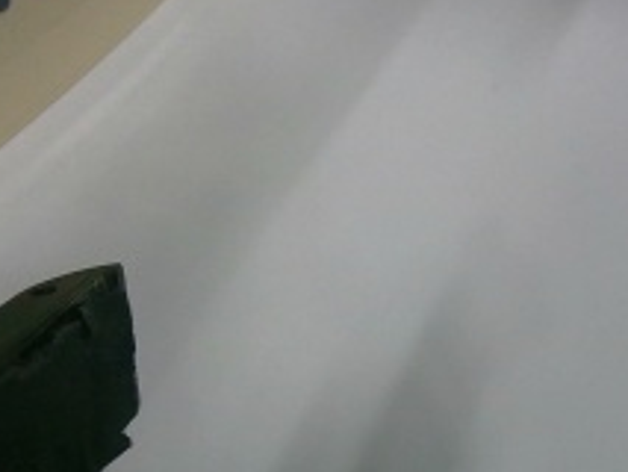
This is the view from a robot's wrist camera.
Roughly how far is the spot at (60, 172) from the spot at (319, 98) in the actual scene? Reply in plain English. Straight-line distance, the spot at (60, 172) to the spot at (319, 98): 3.2 inches.
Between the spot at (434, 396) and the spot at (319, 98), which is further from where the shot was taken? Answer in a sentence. Of the spot at (319, 98) and the spot at (434, 396), the one farther from the camera is the spot at (319, 98).
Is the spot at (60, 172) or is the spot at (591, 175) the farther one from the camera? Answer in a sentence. Comparing how far the spot at (60, 172) and the spot at (591, 175) are from the camera, the farther is the spot at (591, 175).
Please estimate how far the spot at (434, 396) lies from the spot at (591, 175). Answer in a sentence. Between the spot at (434, 396) and the spot at (591, 175), the distance is 4.0 inches.
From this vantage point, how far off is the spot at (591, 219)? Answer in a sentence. Relative to the camera, the spot at (591, 219) sits at a depth of 8.0 inches.
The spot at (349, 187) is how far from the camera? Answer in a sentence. From the viewpoint of this photo, the spot at (349, 187) is 7.7 inches away.
